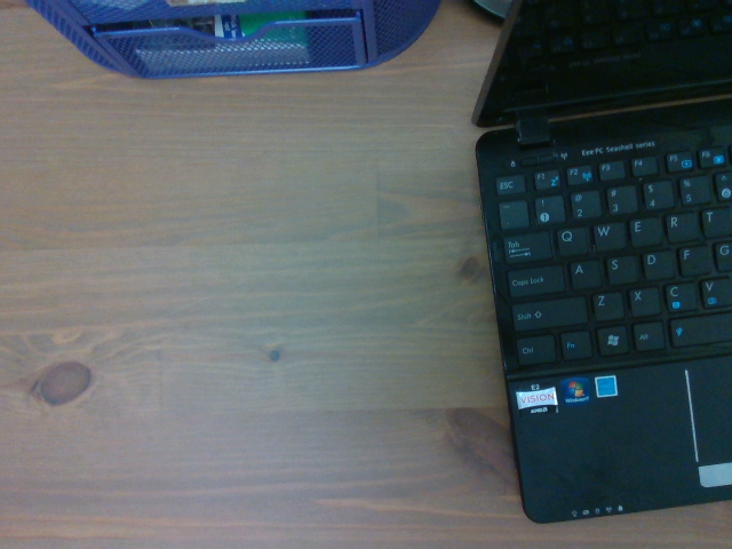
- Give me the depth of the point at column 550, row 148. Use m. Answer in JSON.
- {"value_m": 0.358}
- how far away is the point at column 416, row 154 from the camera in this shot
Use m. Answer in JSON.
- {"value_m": 0.382}
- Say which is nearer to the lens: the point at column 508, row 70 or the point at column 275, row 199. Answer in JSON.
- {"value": "point at column 508, row 70"}
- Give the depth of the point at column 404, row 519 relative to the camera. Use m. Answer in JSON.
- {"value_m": 0.368}
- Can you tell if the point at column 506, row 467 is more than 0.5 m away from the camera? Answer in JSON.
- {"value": false}
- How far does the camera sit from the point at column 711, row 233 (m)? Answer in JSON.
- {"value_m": 0.349}
